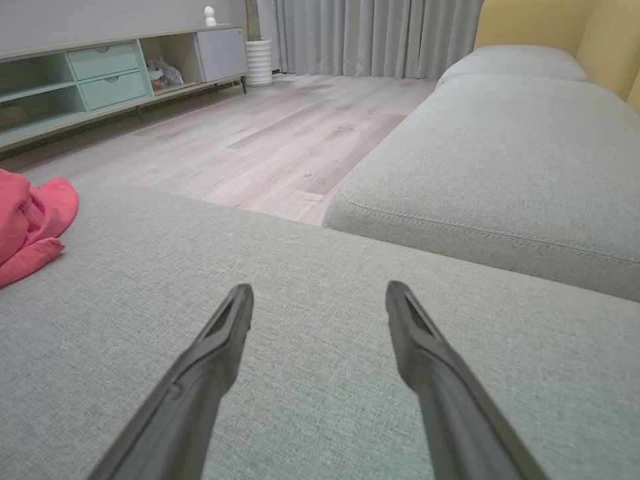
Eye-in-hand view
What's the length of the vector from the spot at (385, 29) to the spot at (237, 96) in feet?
5.1
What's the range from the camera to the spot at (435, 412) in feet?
0.2
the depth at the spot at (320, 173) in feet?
4.7
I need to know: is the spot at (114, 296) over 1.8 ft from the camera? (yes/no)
no
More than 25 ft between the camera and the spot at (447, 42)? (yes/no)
no
